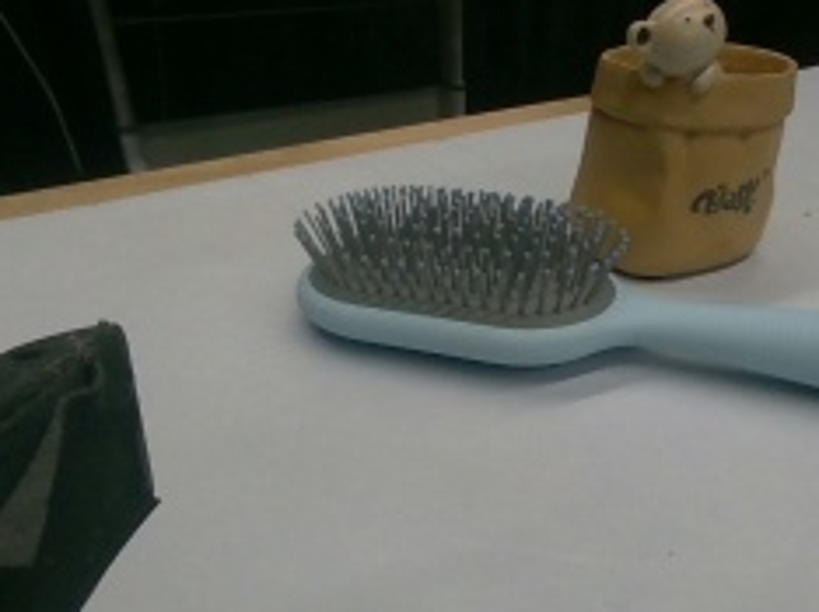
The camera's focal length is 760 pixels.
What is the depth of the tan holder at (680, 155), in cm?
29.9
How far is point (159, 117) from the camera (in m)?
1.531
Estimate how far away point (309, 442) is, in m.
0.224
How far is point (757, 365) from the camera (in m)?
0.244
